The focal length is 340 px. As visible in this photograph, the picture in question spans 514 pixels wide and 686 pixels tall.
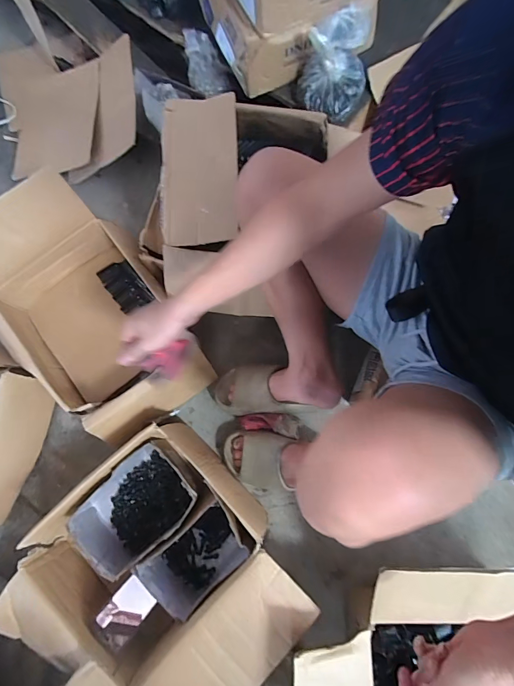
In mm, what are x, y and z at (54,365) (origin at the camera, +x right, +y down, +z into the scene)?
(-447, 50, 761)

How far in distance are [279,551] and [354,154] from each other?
71.9cm

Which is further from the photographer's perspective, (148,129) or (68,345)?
(148,129)

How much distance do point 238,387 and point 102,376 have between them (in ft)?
0.992

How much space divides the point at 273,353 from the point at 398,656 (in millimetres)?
582

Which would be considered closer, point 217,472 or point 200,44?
point 217,472

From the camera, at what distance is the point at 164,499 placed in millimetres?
706

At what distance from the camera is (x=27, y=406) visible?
2.369 ft

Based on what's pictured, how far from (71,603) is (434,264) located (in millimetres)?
809

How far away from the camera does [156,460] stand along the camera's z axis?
0.730 meters

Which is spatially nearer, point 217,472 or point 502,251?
point 502,251

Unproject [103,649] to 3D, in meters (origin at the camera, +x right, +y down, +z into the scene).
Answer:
(-0.251, 0.500, 0.563)

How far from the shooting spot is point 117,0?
852mm

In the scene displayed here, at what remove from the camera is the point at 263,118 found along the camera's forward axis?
2.121 ft

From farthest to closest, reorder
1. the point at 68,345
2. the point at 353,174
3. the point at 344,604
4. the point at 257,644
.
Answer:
the point at 68,345 > the point at 344,604 > the point at 257,644 > the point at 353,174

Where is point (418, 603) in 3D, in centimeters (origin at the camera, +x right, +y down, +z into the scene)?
(25.8, 41.6, 55.1)

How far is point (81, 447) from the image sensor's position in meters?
0.759

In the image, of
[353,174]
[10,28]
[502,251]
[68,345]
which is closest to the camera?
[353,174]

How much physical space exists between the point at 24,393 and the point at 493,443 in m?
0.812

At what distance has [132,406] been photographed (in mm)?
673

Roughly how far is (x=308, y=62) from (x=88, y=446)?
94.8cm

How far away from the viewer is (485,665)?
34.6 cm

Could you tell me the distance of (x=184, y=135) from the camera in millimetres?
636
